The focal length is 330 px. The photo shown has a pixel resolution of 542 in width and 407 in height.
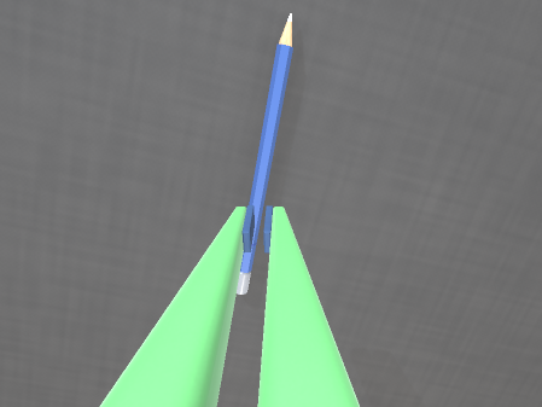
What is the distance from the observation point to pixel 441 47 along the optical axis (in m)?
0.148

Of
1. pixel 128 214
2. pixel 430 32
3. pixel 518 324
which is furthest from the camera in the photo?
pixel 518 324

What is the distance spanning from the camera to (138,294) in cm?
18.9

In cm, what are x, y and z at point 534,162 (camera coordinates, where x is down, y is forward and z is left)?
(-2.2, 16.6, -13.8)

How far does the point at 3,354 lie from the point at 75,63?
171mm

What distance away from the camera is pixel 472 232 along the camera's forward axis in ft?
0.586

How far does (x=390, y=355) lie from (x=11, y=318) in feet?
0.723

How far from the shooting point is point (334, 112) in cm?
15.7

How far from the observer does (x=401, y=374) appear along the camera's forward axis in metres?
0.210

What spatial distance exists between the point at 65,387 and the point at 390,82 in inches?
9.92

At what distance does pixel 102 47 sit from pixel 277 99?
0.080 m

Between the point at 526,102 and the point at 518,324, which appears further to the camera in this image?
the point at 518,324

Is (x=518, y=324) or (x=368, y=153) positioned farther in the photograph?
(x=518, y=324)

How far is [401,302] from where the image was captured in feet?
0.632

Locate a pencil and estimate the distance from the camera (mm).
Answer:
[267, 144], 155 mm

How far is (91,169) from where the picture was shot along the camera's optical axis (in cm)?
16.5

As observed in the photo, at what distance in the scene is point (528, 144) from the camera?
163mm

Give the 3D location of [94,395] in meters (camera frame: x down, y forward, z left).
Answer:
(0.117, 0.211, 0.107)
